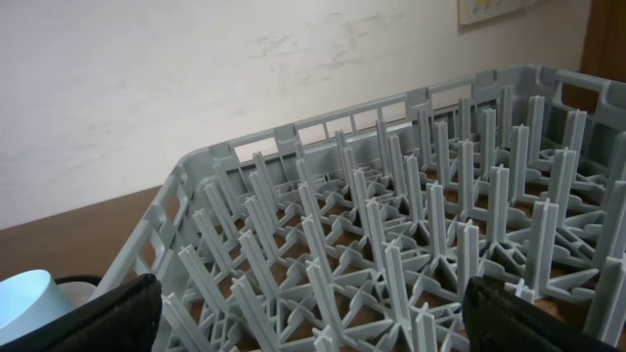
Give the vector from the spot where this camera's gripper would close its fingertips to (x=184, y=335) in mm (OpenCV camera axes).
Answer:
(-93, 84, 139)

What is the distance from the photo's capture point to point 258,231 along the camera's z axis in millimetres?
325

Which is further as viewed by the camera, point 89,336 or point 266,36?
point 266,36

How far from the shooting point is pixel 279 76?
563 millimetres

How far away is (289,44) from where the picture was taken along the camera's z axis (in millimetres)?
540

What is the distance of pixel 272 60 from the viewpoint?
0.549 meters

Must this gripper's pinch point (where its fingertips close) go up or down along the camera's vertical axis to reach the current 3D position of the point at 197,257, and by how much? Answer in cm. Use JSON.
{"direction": "down", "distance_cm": 3.4}

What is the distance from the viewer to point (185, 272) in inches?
13.58

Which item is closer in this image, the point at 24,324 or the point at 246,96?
the point at 24,324

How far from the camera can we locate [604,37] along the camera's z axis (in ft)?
1.789

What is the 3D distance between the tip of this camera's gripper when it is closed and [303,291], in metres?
0.210

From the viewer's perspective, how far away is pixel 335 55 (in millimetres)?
555

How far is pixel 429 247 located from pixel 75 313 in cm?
28.1

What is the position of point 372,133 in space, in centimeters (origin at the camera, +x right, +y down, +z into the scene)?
(8.6, -5.7, 44.0)

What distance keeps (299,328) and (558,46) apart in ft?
2.216

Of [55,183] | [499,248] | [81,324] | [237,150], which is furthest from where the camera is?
[55,183]

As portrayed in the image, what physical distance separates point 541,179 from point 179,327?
0.387 m

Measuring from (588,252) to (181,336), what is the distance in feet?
1.082

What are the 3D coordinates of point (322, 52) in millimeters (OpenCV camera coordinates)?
(21, -213, 550)

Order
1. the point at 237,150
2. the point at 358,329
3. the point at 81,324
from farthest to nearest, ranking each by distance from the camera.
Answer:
the point at 237,150 → the point at 358,329 → the point at 81,324

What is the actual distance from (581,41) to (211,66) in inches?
26.61

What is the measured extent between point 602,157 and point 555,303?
202 millimetres

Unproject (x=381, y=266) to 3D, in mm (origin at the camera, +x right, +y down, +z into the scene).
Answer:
(65, 83, 288)

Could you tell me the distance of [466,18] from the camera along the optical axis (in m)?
0.544

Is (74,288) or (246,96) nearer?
(74,288)

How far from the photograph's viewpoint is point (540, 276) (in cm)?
23.9

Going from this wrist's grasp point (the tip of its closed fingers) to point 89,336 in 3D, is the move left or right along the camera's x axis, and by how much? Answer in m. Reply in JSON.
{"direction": "left", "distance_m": 0.046}
